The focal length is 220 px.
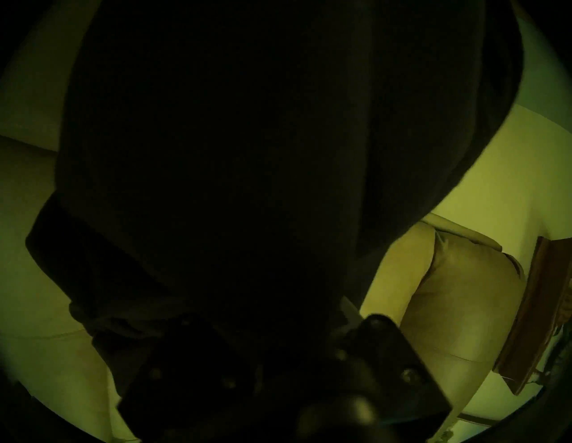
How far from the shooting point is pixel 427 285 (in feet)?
1.458

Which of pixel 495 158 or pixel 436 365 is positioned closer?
pixel 436 365

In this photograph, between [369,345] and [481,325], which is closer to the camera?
[369,345]

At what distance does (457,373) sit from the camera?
1.236ft

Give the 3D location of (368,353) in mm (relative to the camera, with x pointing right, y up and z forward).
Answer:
(27, -43, 66)

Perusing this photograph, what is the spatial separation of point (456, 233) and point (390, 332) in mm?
561

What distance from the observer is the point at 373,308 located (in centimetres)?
42.3

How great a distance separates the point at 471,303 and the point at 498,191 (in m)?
0.607

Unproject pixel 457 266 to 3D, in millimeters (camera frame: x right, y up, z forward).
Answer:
(375, -101, 424)

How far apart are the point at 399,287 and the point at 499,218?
2.179 feet

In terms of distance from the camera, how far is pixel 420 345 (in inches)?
16.86

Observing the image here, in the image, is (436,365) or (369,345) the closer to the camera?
(369,345)

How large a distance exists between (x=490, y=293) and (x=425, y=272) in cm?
15.6

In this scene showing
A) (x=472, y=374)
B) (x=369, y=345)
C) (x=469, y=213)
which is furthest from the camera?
(x=469, y=213)

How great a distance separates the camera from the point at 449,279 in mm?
423

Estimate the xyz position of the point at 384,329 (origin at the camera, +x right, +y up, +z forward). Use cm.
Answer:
(3.7, -4.1, 7.6)

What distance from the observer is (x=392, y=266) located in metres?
0.425

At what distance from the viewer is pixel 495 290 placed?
1.273 feet

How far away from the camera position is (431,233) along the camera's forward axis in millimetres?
454

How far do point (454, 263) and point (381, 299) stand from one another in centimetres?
18.4

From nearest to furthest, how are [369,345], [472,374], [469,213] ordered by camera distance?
[369,345] < [472,374] < [469,213]

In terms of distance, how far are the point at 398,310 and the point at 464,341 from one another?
16.1cm

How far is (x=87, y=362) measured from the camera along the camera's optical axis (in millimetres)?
182
